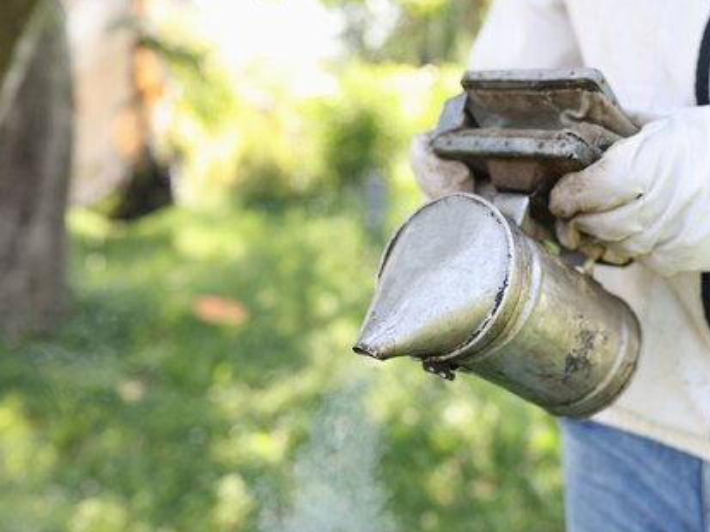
(1) Depth estimate for the black zipper at pixel <705, 98>, please.
Solution: 119.0 cm
(2) Which of the white glove at pixel <688, 190> and the surface at <537, 52> is the camera farther from?
Solution: the surface at <537, 52>
(3) Quick one: depth of the surface at <535, 276>?
Solution: 108.7 cm
(4) Is the metal smoker canister more than 200 cm from where the picture was taken?
Solution: no
(5) i need the depth for the surface at <535, 319>
Solution: 109.1 cm
(6) I'd like the distance from the camera to the surface at <556, 371>.
Solution: 113.6 cm
(7) Calculate the distance from the white glove at pixel <688, 190> to the metal smoker canister at pixel <499, 310>.
Solution: 17.1 cm
